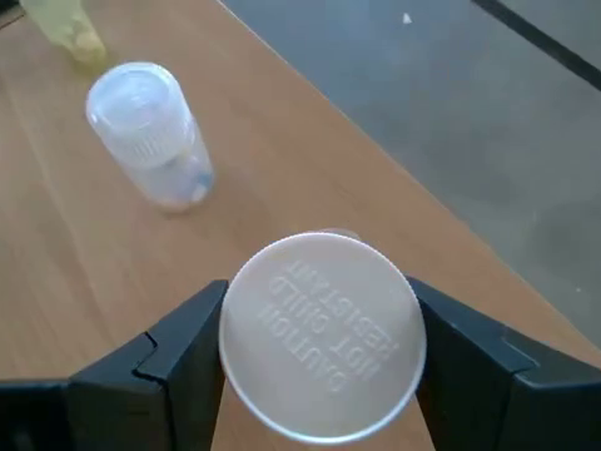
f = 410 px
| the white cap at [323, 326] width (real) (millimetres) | 44 |
